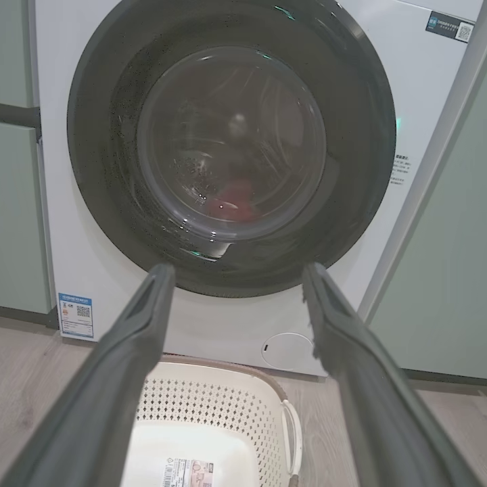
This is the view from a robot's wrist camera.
### What's the actual width across the blue sticker located at column 75, row 316? Answer in a sentence.
The true width of the blue sticker located at column 75, row 316 is 0.076m.

### Roughly how far is the red clothes located at column 236, row 199 from the blue sticker located at column 75, row 316 in the actual scene? Answer in a sentence.
Measured point to point, the red clothes located at column 236, row 199 and the blue sticker located at column 75, row 316 are 0.426m apart.

### Guess how far the red clothes located at column 236, row 199 is from the lens. Answer in a sentence.
From the lens, the red clothes located at column 236, row 199 is about 0.592m away.

